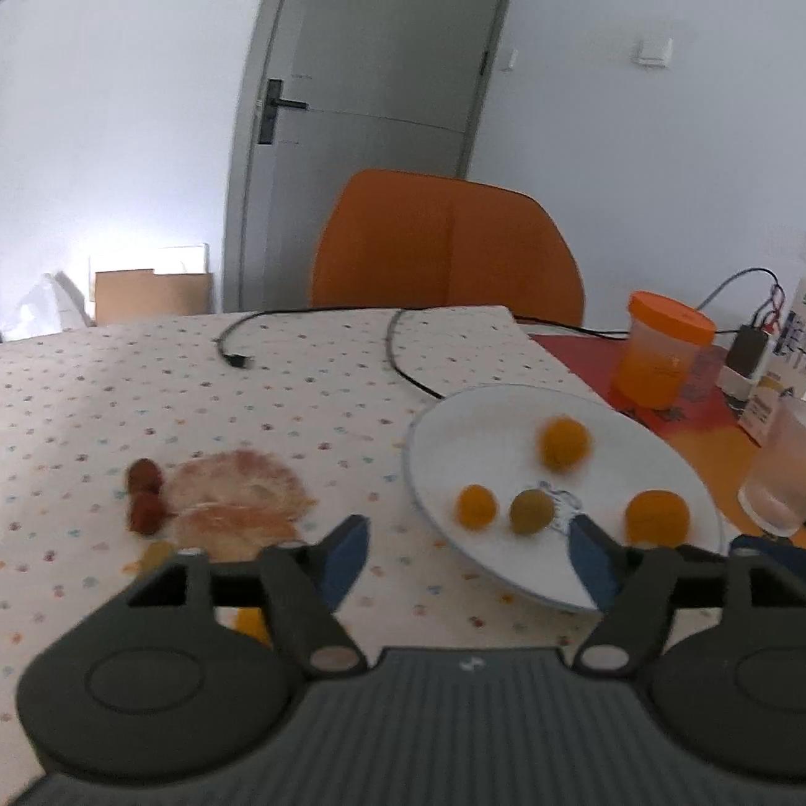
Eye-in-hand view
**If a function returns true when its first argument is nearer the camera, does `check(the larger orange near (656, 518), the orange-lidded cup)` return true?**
yes

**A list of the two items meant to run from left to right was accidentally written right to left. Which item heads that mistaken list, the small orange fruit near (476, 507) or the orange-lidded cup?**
the orange-lidded cup

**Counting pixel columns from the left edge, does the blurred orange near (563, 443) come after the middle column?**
yes

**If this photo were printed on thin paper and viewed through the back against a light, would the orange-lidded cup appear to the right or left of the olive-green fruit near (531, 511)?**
left

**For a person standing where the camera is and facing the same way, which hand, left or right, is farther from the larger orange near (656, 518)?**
left

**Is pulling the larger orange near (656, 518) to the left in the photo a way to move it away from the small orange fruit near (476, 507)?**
no

